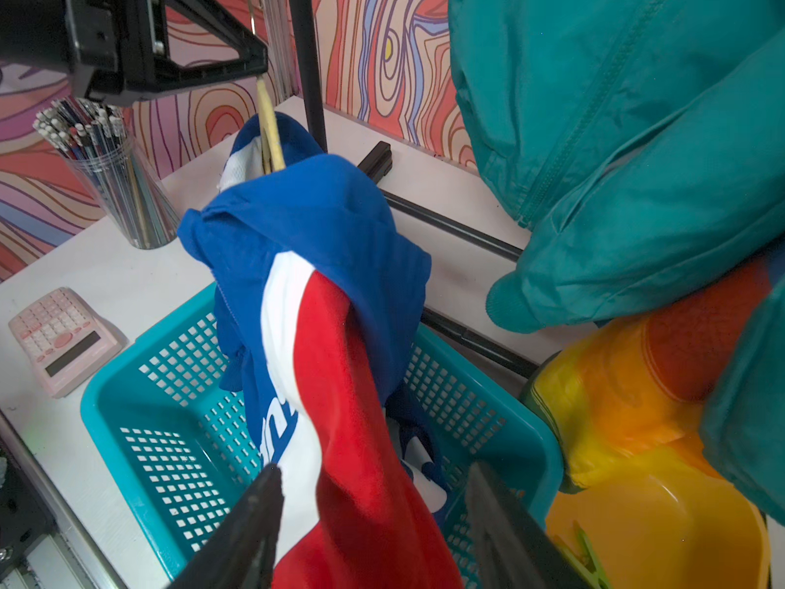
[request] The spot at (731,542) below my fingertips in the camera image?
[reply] yes
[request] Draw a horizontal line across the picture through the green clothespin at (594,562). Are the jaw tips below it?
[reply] no
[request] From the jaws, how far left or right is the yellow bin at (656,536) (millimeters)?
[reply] right: 280 mm
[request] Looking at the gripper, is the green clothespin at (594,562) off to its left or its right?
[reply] right
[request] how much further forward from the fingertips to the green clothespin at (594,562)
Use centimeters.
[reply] 11.0 cm
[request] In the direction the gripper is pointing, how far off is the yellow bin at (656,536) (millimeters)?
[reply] 132 mm
